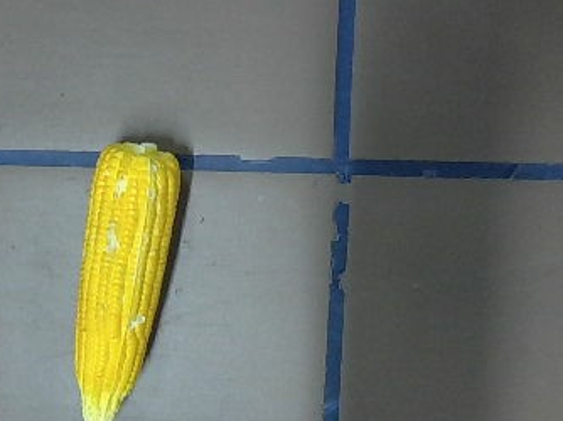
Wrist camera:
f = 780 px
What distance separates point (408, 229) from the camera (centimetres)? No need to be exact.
Approximately 49 cm.
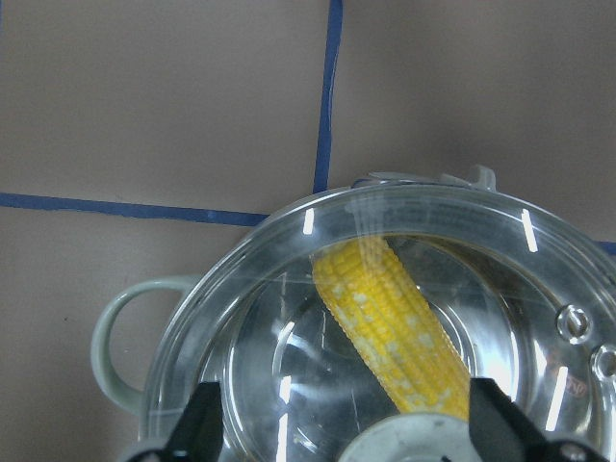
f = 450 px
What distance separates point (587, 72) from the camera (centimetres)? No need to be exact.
Approximately 32 cm.
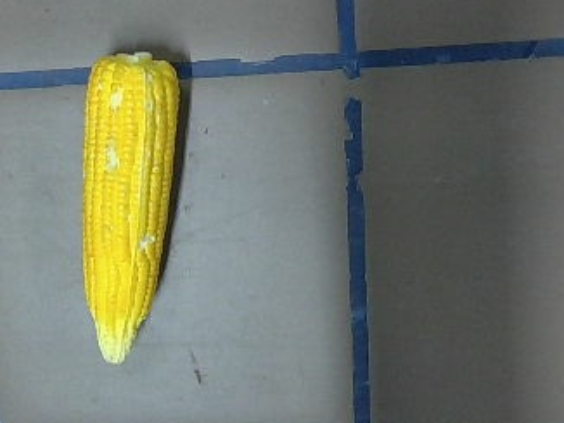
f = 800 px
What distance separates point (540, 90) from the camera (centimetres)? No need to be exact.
Approximately 46 cm.
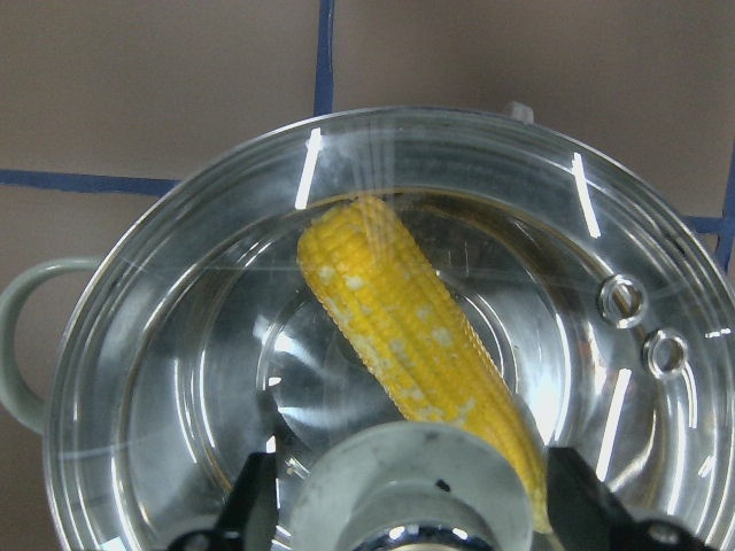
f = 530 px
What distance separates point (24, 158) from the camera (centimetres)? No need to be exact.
Approximately 30 cm.
